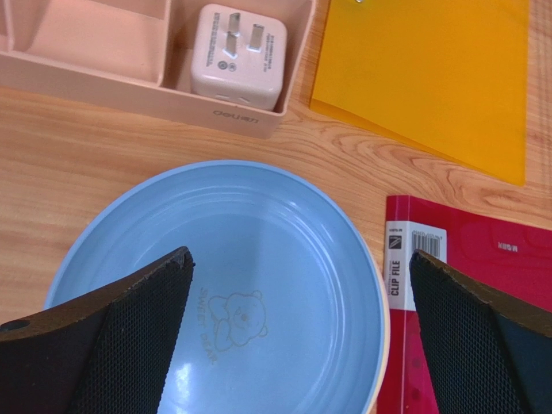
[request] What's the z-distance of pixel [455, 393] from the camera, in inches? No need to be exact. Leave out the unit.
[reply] 4
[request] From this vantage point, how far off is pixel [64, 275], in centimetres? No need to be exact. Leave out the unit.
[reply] 19
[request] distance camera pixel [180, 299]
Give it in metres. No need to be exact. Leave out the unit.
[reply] 0.14
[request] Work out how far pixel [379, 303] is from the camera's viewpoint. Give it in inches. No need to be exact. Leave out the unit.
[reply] 10
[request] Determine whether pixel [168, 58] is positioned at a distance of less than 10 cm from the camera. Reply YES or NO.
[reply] NO.
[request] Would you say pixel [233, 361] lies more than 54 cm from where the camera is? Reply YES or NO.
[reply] NO.
